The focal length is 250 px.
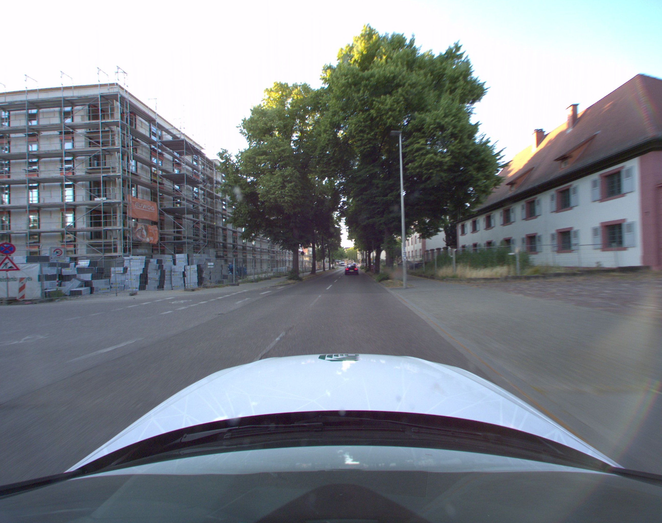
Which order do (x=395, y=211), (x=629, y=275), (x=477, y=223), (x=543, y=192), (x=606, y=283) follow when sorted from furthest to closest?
(x=477, y=223), (x=543, y=192), (x=395, y=211), (x=629, y=275), (x=606, y=283)

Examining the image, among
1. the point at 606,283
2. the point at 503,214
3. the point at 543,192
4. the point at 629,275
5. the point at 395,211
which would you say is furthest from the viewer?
the point at 503,214

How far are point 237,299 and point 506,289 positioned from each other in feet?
39.2

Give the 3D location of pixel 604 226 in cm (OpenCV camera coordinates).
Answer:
(1622, -202, 1493)

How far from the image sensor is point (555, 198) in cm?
1835

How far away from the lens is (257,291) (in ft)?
48.4

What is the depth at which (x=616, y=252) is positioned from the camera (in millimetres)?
14231

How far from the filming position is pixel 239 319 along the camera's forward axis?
7.34 m

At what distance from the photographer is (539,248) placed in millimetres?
20028

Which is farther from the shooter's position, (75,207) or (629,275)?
(75,207)

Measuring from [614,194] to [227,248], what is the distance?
3944cm

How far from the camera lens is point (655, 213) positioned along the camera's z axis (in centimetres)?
1241

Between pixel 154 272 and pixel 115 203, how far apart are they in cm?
620

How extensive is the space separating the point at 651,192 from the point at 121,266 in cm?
3204

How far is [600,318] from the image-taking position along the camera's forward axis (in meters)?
5.39

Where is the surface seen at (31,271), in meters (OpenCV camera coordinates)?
(-15.02, 0.56, 12.22)

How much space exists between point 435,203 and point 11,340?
20861 millimetres

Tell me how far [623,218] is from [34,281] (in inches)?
1228

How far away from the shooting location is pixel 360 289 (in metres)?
14.0

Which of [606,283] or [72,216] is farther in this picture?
[72,216]

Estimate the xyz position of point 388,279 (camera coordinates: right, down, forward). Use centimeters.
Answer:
(391, 141, 1824)

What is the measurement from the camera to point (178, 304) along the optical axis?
10453 mm

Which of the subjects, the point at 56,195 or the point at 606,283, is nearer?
the point at 606,283
